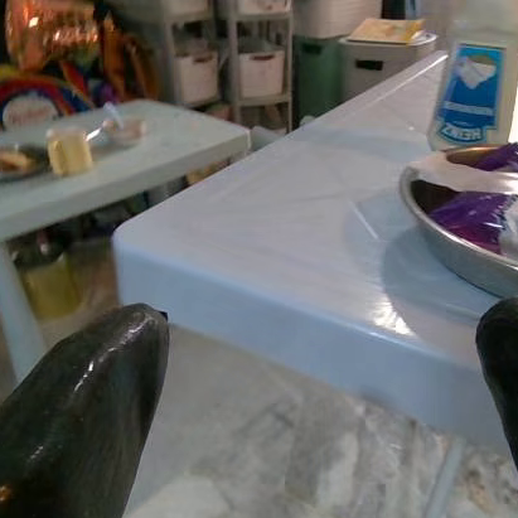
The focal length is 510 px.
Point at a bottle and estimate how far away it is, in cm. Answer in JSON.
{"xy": [490, 30], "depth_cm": 32.1}
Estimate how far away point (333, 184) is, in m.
0.35
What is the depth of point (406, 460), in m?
1.02
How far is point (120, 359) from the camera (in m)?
0.08
